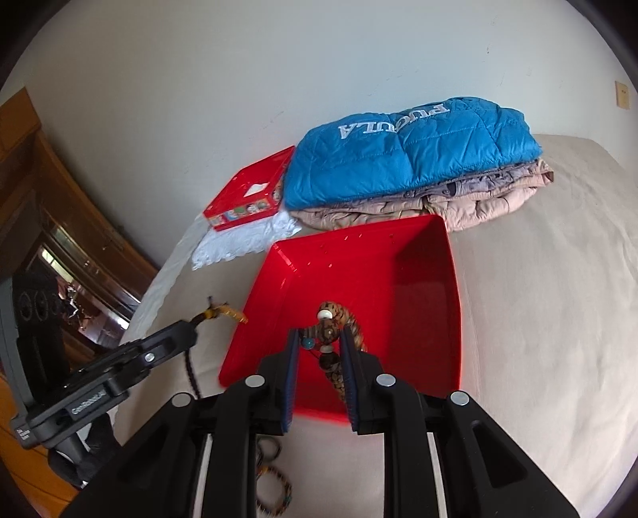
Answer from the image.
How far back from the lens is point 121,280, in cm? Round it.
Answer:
160 centimetres
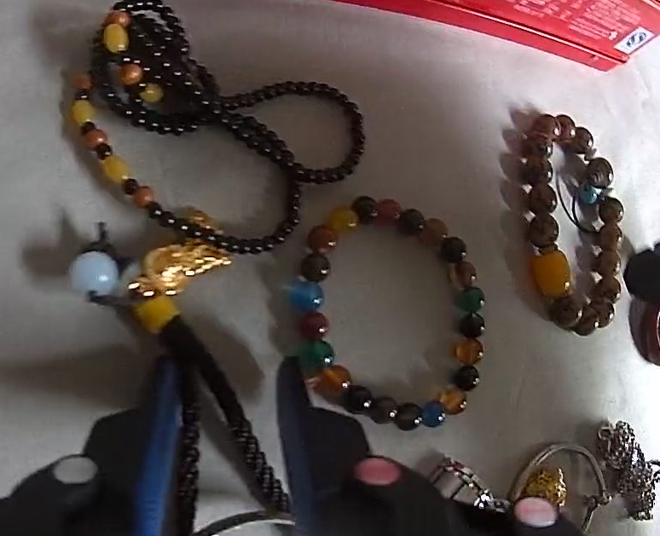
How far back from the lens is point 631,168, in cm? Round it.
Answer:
23 centimetres
